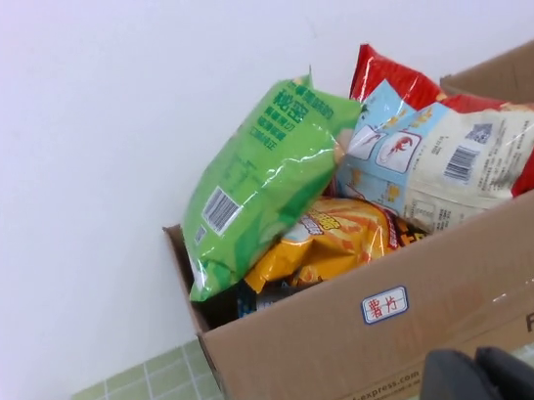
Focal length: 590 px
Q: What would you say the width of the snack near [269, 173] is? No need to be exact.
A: 9 centimetres
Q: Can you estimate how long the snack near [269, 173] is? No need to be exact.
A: 18 centimetres
